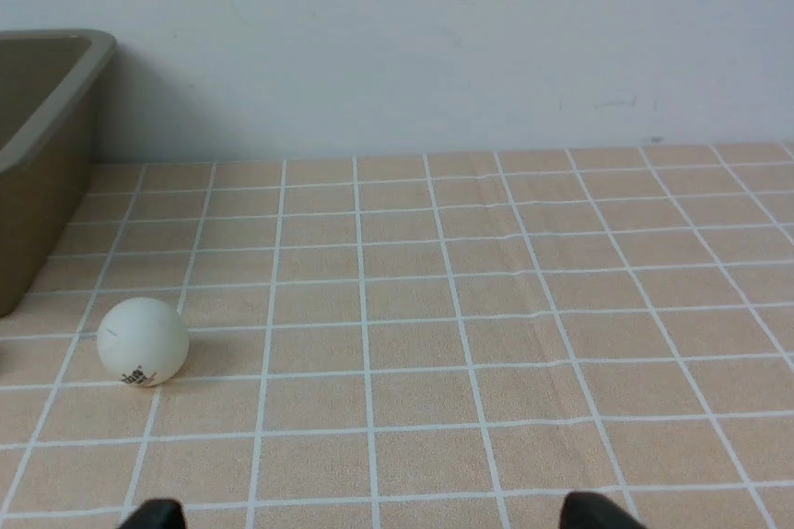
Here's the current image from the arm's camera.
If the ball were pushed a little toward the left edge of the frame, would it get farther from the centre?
yes
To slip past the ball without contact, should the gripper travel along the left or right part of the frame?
right
